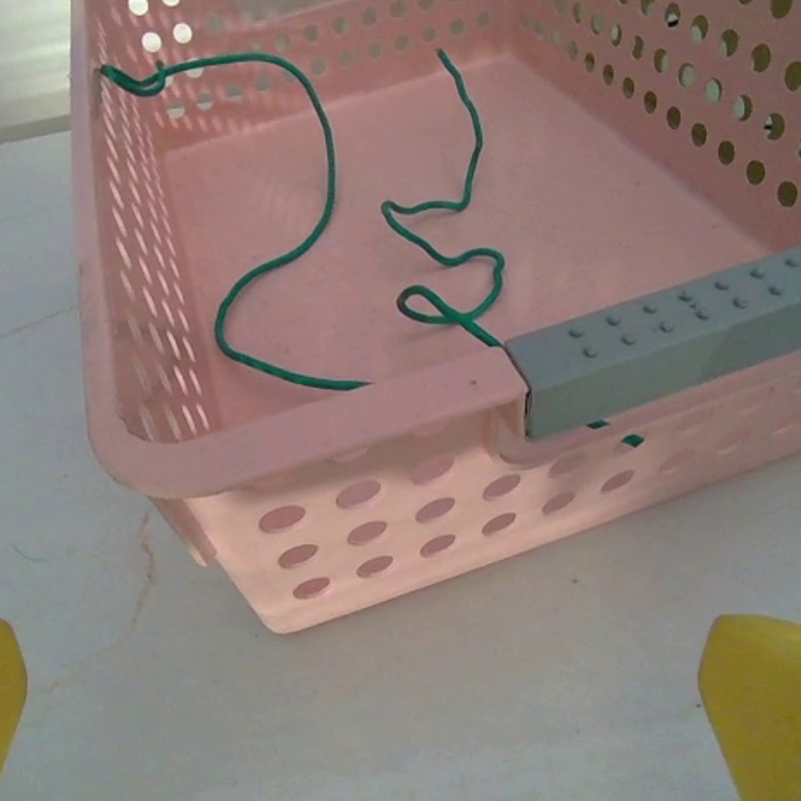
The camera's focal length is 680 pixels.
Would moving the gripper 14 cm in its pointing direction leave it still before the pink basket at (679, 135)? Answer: yes
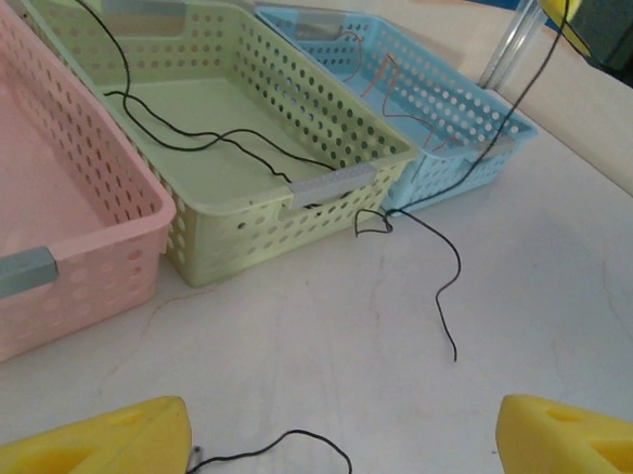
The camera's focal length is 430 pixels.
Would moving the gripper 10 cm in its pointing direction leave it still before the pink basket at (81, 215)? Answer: yes
